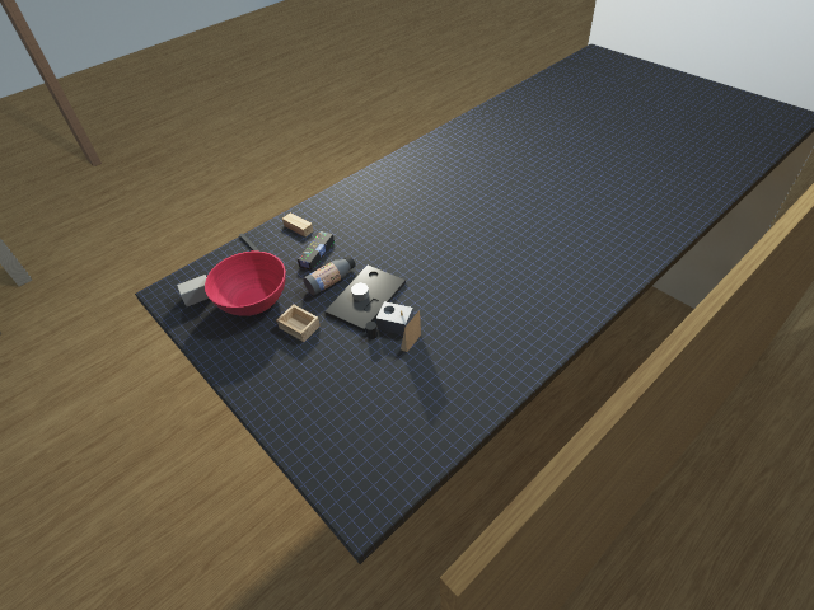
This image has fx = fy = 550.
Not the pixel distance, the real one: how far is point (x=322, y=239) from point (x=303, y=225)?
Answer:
8 centimeters.
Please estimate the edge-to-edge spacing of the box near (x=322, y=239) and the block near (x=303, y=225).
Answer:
4 centimeters.
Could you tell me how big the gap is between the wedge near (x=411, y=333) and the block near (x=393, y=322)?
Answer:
1 centimeter.
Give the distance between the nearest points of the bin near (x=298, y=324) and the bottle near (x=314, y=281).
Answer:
6 centimeters.
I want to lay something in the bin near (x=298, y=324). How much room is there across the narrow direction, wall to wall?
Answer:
4 centimeters.
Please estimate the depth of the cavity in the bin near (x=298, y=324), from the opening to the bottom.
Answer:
2 centimeters.
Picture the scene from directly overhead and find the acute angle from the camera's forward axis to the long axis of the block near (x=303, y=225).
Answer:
48°.
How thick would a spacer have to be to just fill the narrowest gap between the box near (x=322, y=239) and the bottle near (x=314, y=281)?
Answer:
4 centimeters.
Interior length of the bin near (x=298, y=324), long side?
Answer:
6 centimeters.
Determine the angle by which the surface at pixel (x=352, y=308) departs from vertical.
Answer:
90°.
